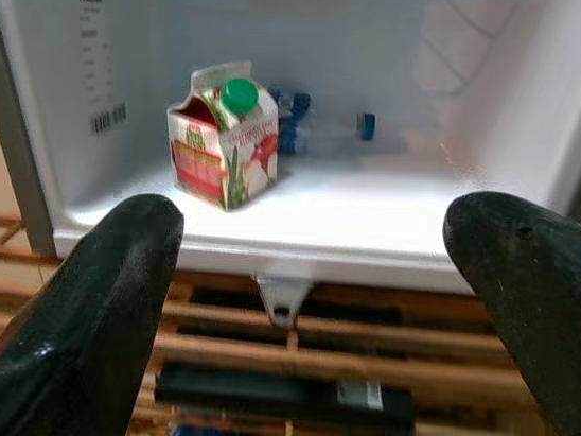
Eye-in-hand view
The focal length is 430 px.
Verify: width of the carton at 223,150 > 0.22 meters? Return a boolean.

False

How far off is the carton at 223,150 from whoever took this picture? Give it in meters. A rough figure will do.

It's about 0.33 meters away.

